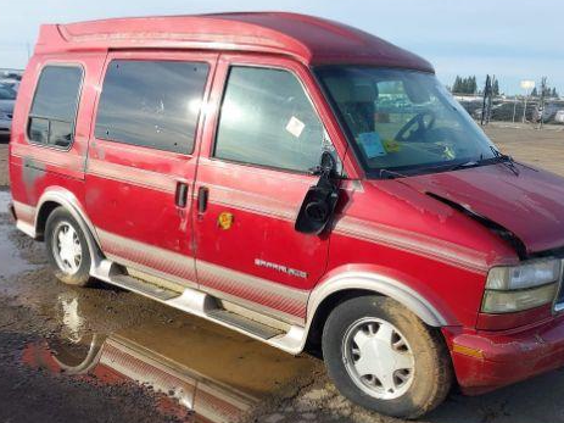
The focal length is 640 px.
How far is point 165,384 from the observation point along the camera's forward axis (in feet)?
13.1

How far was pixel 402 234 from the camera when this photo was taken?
11.1ft

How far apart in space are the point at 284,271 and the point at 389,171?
879 mm

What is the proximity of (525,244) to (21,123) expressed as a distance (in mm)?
4642

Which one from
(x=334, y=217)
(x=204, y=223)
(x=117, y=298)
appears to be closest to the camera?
(x=334, y=217)

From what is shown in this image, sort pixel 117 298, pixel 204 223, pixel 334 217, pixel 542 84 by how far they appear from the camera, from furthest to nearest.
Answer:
pixel 542 84 > pixel 117 298 > pixel 204 223 > pixel 334 217

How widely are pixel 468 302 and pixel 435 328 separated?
0.91ft

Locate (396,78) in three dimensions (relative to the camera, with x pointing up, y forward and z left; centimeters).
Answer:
(91, 439, -78)

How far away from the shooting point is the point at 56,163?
5481 mm

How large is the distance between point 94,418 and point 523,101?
36689mm

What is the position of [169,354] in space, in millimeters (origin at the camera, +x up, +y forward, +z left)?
(-993, 4438, 780)

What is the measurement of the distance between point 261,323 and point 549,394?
6.25ft

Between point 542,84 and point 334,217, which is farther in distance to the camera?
point 542,84

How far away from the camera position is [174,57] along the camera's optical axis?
15.2ft

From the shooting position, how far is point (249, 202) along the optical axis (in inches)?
159

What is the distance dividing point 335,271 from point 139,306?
232 centimetres

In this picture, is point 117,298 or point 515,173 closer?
point 515,173

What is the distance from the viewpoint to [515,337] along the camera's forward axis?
3.33m

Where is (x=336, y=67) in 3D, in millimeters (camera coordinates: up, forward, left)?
(893, 4012, -342)

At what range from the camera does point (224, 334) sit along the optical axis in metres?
4.78

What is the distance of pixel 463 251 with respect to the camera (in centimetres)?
321

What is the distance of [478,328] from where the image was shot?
328cm

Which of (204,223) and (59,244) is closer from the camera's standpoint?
(204,223)
